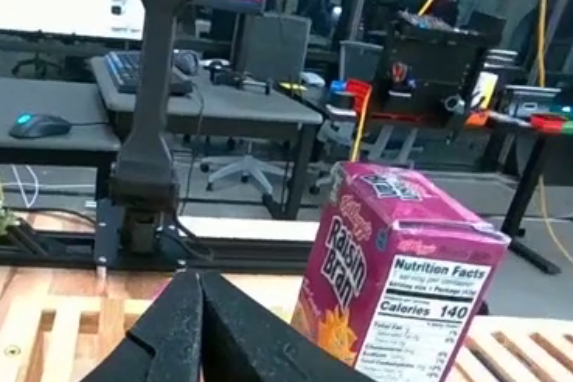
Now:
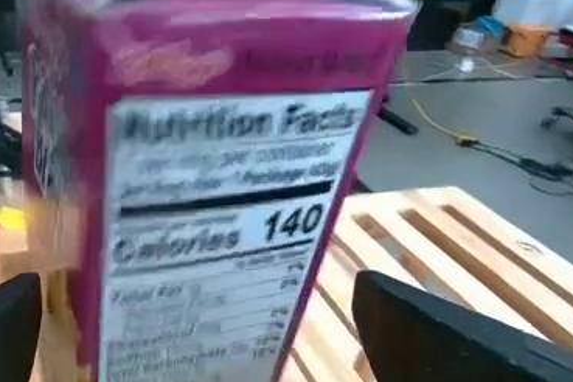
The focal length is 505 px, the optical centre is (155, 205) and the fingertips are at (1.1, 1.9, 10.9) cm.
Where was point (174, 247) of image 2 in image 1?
[403, 309]
